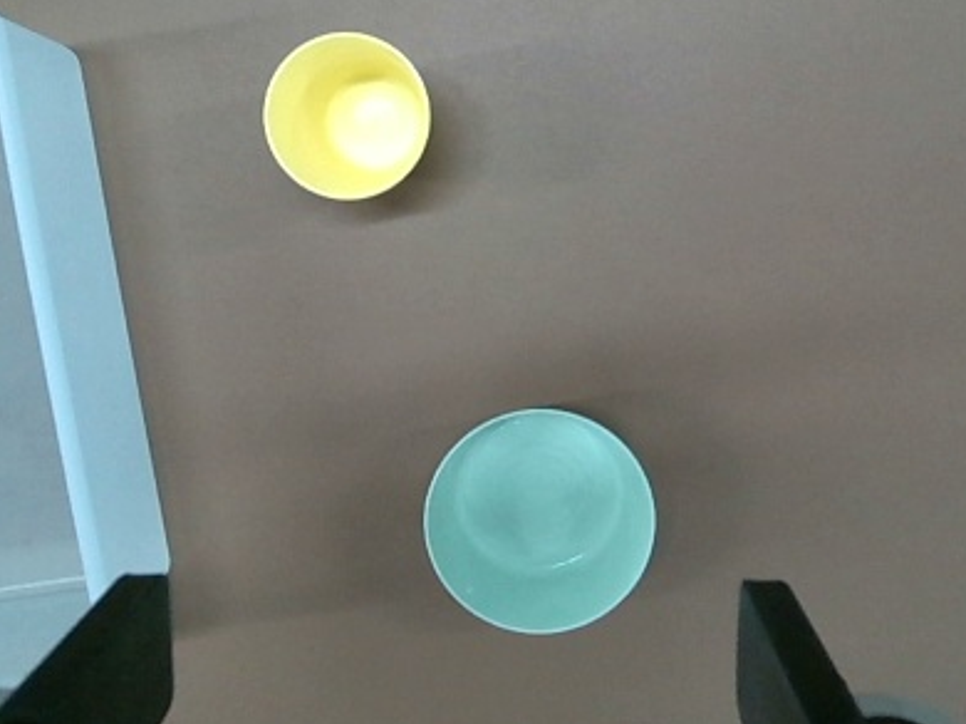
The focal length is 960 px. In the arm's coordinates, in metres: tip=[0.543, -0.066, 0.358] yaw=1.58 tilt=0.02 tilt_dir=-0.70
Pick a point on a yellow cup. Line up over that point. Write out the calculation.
Yellow cup: at (345, 97)
Where the gripper would land: (510, 276)
Offset right in the picture ≈ -0.087 m
Offset up in the picture ≈ 0.100 m
Picture right, in the arm's axes = (cos(yaw), sin(yaw)) = (cos(1.58), sin(1.58)) = (-0.009, 1.000)
Picture up, in the arm's axes = (-sin(yaw), cos(yaw)) = (-1.000, -0.009)
Move = offset right * picture right + offset up * picture up = -0.087 * (-0.009, 1.000) + 0.100 * (-1.000, -0.009) = (-0.099, -0.088) m
New position = tip + move = (0.543, -0.066) + (-0.099, -0.088) = (0.444, -0.154) m
Length of the move = sqrt((-0.099)^2 + (-0.088)^2) = 0.132 m
Lined up already (within 0.02 m)? 0.132 >= 0.02, so no
